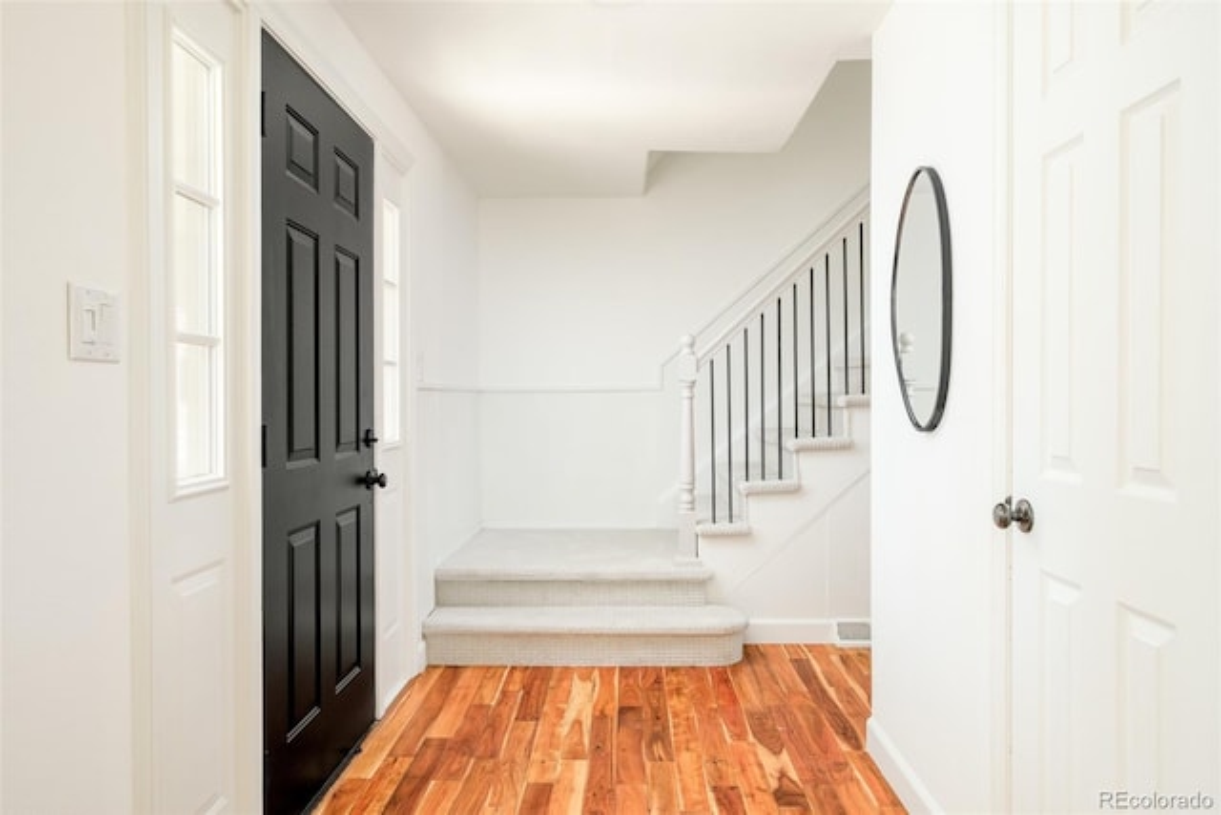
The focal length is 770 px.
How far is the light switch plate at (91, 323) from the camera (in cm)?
141.2
